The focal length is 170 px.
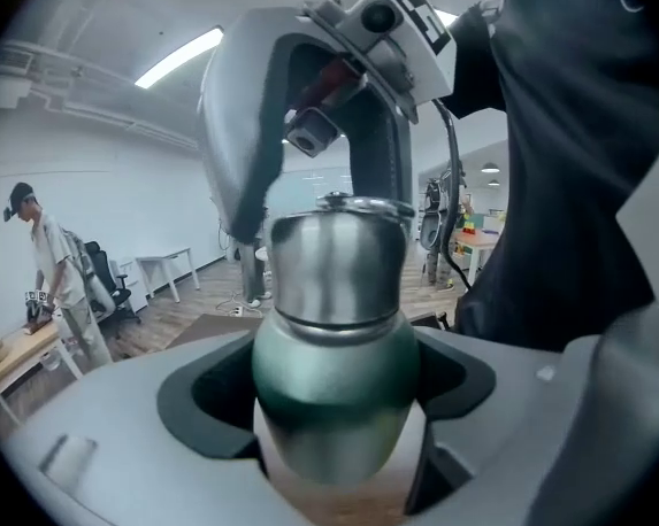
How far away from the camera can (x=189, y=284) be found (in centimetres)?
293.5

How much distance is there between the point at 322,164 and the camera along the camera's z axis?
489.6 cm

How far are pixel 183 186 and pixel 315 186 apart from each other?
3.60 metres

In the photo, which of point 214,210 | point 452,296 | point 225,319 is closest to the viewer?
point 225,319

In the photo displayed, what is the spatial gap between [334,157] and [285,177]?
1.65 m

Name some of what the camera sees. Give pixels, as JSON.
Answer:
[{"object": "travel cup", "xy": [334, 360]}, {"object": "steel lid", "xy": [338, 267]}]

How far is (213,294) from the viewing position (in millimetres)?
2556

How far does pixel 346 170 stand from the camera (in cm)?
491.3

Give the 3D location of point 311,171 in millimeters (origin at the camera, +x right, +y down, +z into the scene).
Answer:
(-595, -2851, 4968)

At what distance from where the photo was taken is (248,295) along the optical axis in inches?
88.09

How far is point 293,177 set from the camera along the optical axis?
504.4 cm

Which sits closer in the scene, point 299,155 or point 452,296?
point 452,296

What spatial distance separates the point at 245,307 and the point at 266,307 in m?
0.30

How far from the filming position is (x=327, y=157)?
4.83 m

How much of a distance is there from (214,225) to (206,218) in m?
0.36

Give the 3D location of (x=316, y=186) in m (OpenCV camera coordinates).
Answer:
(-0.410, -2.389, 5.097)

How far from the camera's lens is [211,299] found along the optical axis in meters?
2.41
